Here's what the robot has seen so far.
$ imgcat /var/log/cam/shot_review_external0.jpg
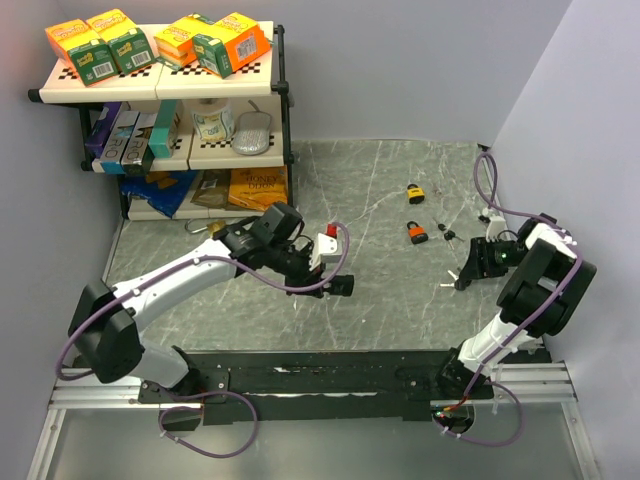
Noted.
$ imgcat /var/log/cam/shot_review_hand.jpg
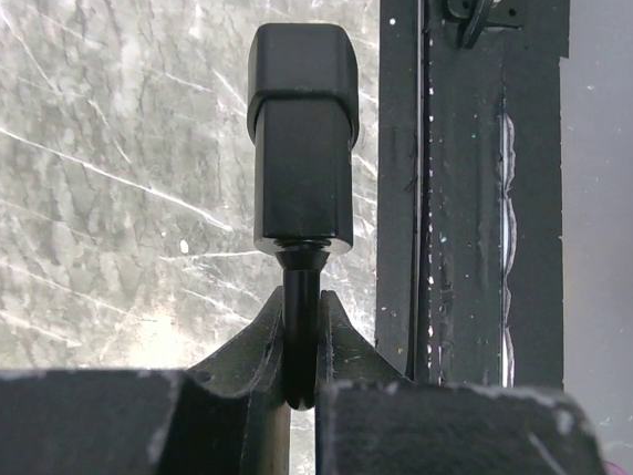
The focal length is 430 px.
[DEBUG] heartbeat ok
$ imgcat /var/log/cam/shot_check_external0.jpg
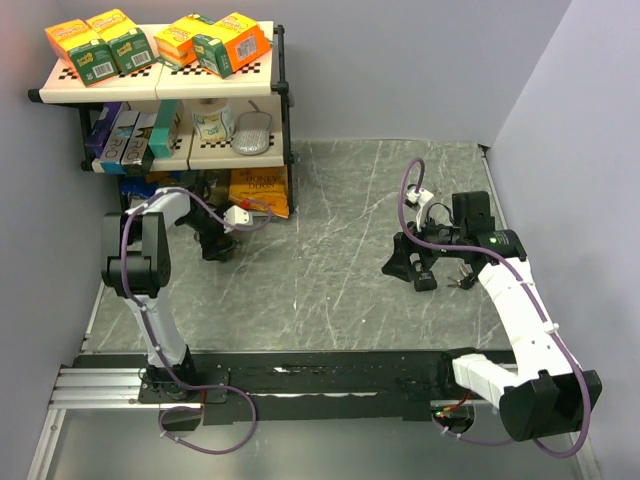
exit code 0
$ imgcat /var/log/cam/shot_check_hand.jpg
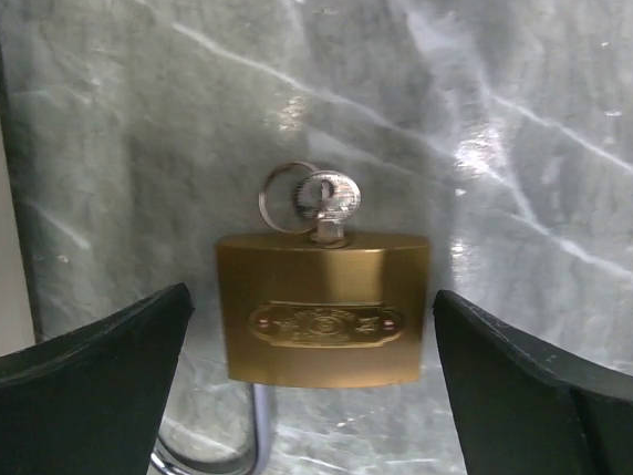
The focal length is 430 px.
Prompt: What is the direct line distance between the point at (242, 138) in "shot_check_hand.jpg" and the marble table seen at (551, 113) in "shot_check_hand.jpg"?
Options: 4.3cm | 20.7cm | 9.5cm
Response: 9.5cm

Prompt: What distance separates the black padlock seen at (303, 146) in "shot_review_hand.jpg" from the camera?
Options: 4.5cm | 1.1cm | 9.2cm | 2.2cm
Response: 9.2cm

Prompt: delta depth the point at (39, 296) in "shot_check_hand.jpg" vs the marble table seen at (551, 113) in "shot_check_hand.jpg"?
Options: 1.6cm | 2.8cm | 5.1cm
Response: 2.8cm

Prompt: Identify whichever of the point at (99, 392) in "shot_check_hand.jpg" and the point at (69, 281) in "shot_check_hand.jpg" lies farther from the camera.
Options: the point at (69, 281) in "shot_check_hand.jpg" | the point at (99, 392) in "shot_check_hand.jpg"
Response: the point at (69, 281) in "shot_check_hand.jpg"

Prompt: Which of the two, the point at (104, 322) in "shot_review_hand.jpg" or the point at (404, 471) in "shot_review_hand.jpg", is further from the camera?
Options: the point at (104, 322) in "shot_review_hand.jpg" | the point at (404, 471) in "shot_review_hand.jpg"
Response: the point at (104, 322) in "shot_review_hand.jpg"

